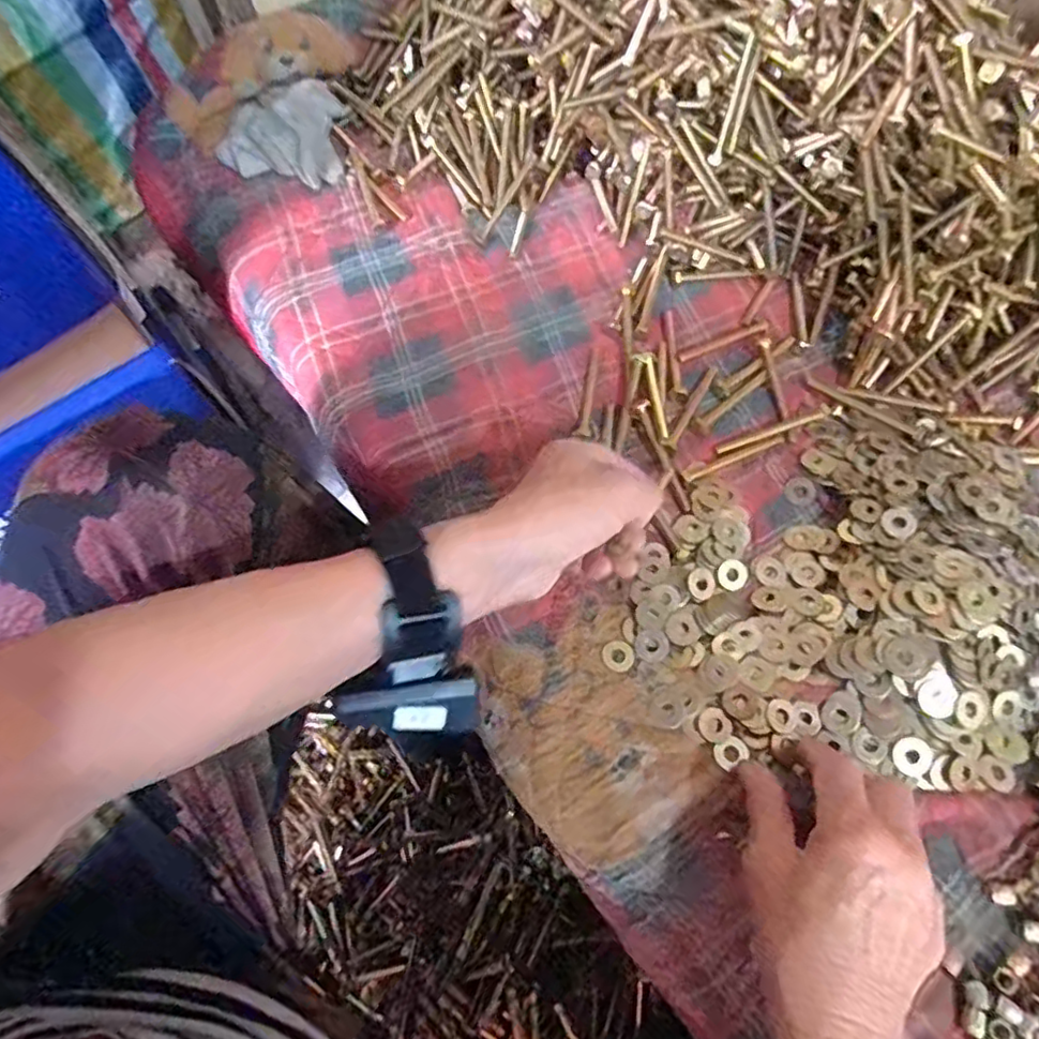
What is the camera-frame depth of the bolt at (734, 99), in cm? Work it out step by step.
Edge pixels: (756, 38), (715, 166)
Physical size across the line of sight ≈ 10.1 cm
Apparent size = √((756 − 715)² + (166 − 38)²) = 134 px
Focal length ≈ 660 px
Depth = focal length × physical size / apparent size = 660 × 10.1 / 134 = 49.7 cm
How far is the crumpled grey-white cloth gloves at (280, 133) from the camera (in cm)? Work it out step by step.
Edge pixels: (215, 155), (340, 156)
Physical size across the line of sight ≈ 10.7 cm
Apparent size = √((340 − 215)² + (156 − 155)²) = 125 px
Depth = focal length × physical size / apparent size = 660 × 10.7 / 125 = 56.5 cm
